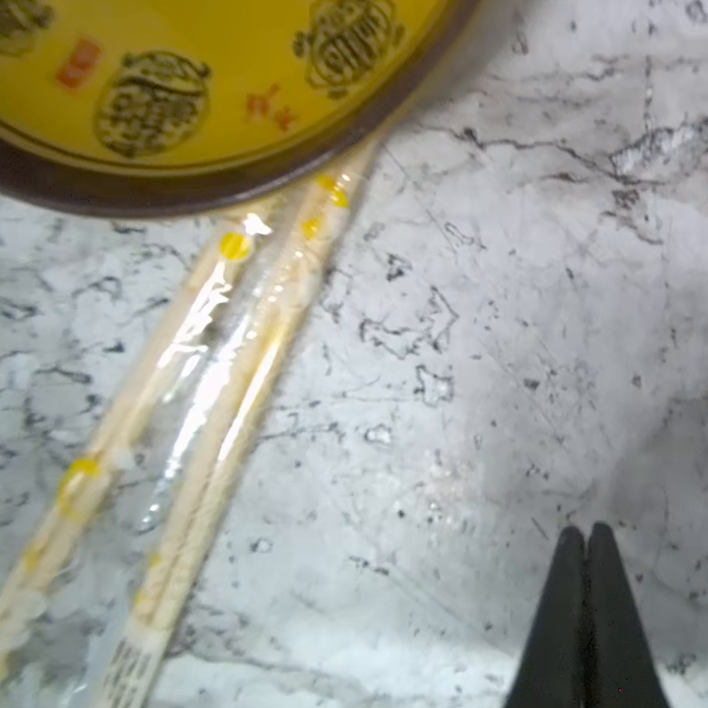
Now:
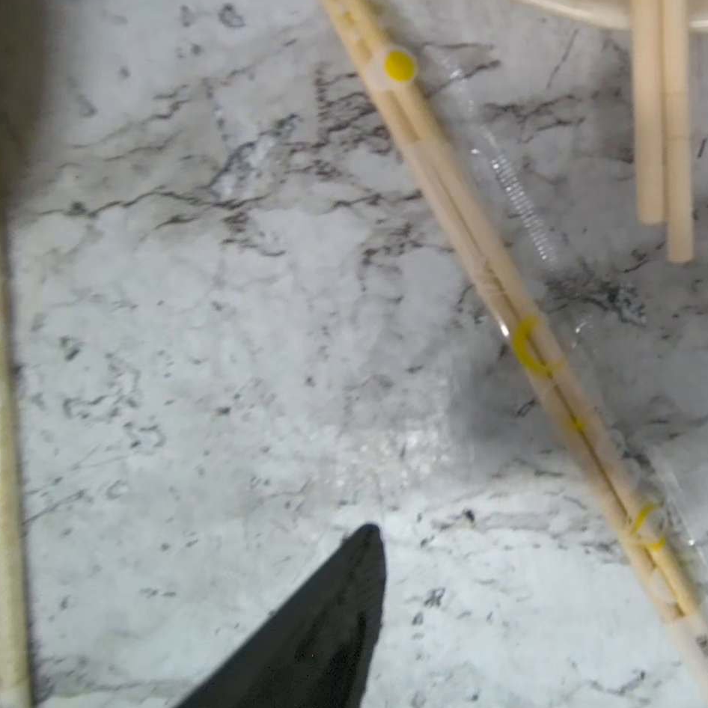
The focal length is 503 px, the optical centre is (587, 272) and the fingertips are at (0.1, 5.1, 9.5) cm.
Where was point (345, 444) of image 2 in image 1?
[647, 459]
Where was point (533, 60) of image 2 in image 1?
out of view
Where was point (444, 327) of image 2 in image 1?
out of view
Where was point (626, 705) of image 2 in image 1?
out of view
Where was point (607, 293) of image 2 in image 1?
out of view
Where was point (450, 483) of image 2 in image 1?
out of view
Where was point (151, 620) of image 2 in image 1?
[347, 595]
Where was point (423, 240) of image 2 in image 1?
out of view
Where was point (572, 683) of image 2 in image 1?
out of view
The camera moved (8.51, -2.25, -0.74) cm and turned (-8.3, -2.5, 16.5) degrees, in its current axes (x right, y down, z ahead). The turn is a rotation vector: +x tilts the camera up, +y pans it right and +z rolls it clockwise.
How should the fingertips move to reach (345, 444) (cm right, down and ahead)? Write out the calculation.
Match in image 1: (647, 459)
Lens distortion: small
With the camera's turn undone = (647, 459) rotated by (8.3, 2.5, -16.5) degrees = (705, 355)
Disparity in x = 705 - 345 = 360 px
Pixels from centre = 705 - 587 = 118 px
Depth = (focal length * move right - pixels from centre * move ahead) / disparity = (503 * 8.51 - 118 * (-0.74)) / 360 = (4280.53 - (-87.32)) / 360 = 4367.85 / 360 = 12.1 cm
Right of the camera ≈ -5.8 cm
Down from the camera ≈ 3.9 cm
Offset = (right, down, depth) - fingertips = (-5.8, 3.9, 12.1) - (0.1, 5.1, 9.5) = (-5.9, -1.2, 2.6) cm
Would the fingertips close on that exact spot? no
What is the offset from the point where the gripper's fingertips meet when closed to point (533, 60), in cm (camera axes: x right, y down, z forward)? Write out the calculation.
Match in image 1: out of view, so can't triangulate
Depth ≈ 10.5 cm
Right of the camera ≈ -1.1 cm
Down from the camera ≈ -4.1 cm
Offset = (right, down, depth) - fingertips = (-1.1, -4.1, 10.5) - (0.1, 5.1, 9.5) = (-1.2, -9.2, 1.0) cm
Would the fingertips close on that exact spot? no
